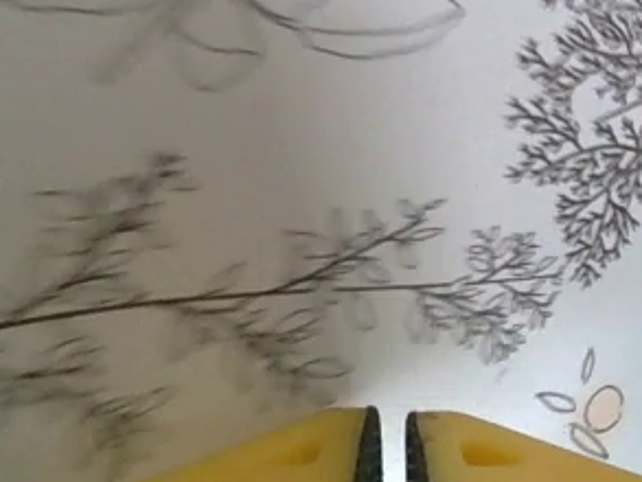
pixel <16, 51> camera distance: 8 centimeters
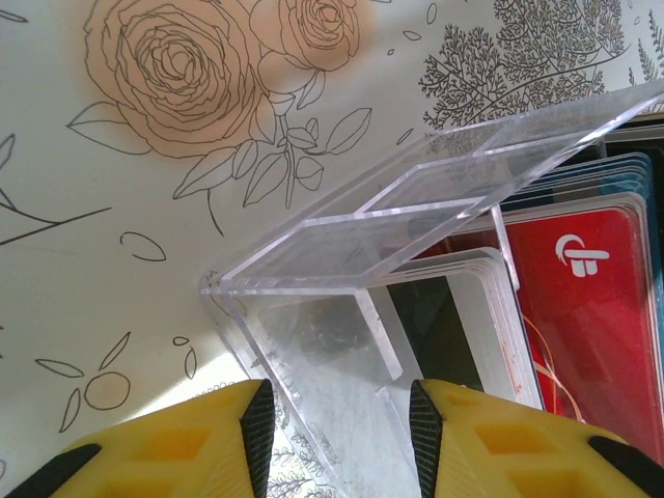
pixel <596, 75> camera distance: 20 centimeters
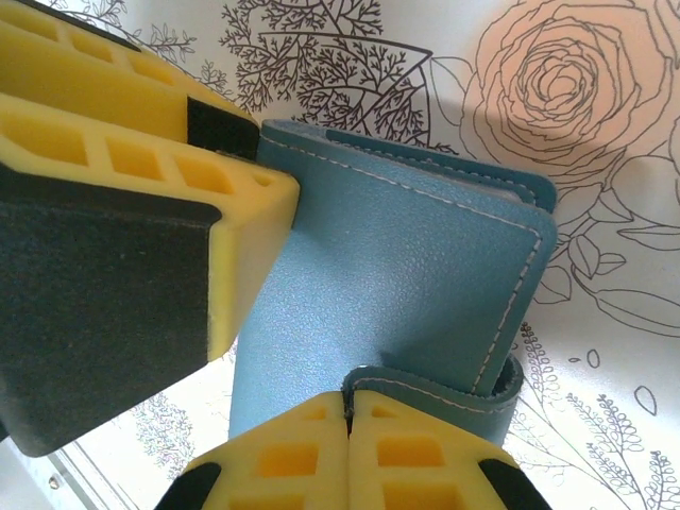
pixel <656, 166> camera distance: 8 centimeters
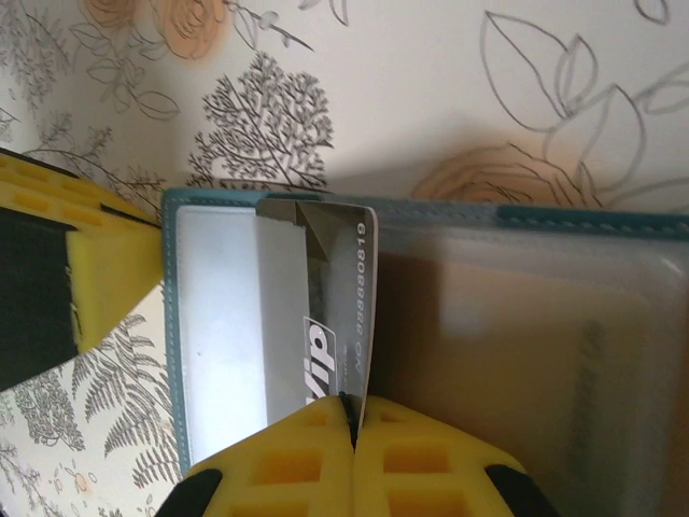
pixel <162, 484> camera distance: 17 centimeters
